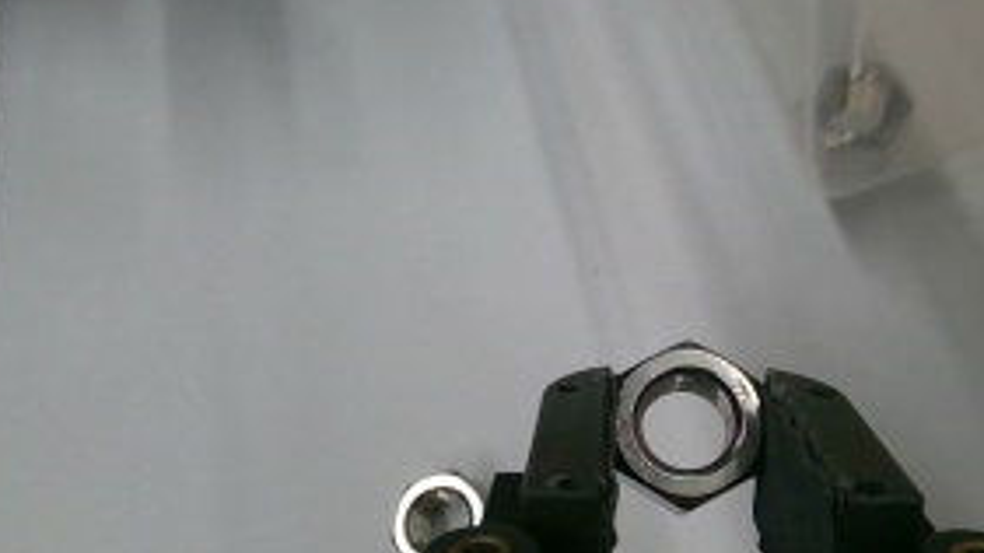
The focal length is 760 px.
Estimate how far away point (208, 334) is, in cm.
20.3
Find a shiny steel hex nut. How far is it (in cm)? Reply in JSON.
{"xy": [688, 369], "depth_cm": 10.1}
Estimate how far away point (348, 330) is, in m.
0.197
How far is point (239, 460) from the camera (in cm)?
18.9
